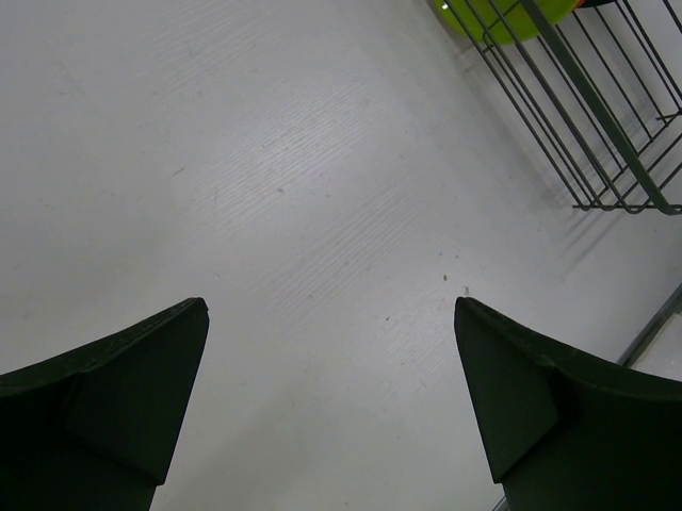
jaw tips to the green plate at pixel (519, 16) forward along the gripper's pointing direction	31.4 centimeters
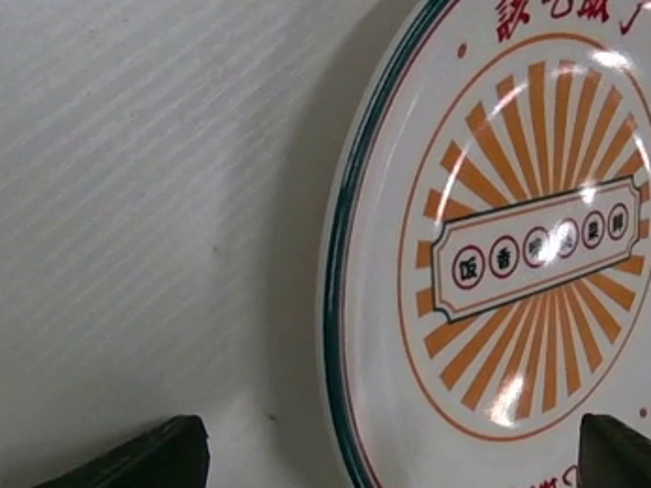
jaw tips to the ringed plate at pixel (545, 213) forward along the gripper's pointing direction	7.2 centimeters
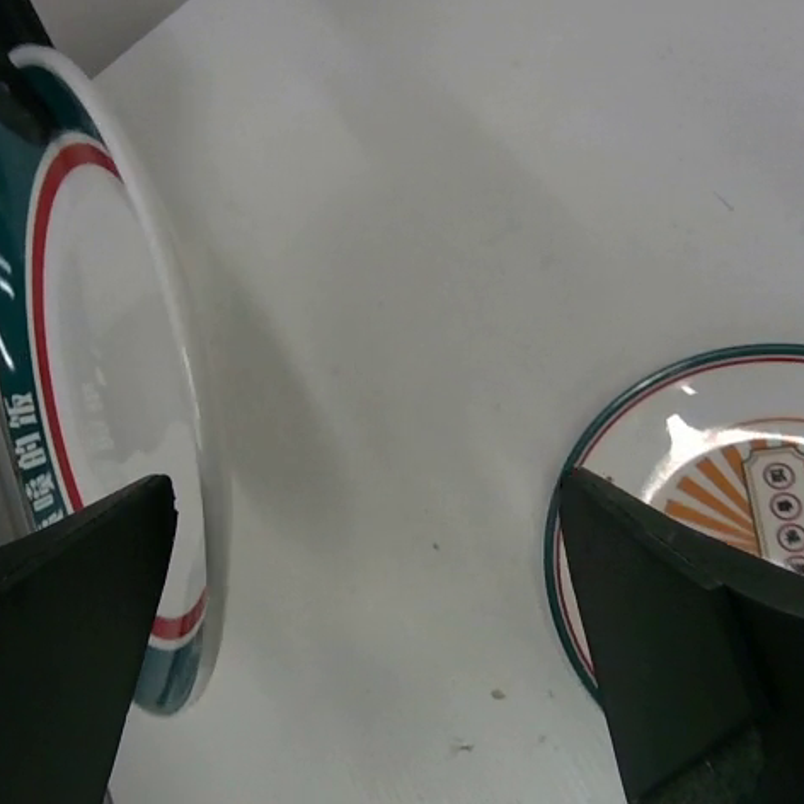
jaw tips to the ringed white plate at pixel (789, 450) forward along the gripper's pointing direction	8.0 centimeters
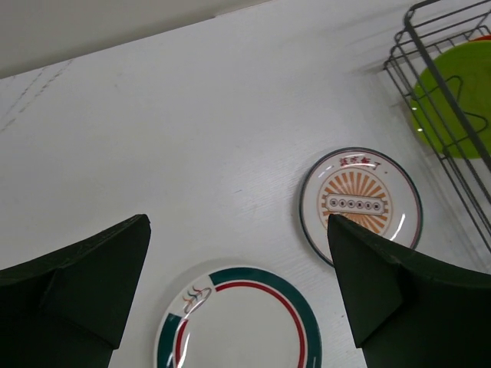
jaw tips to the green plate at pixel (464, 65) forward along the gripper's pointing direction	28.3 centimeters
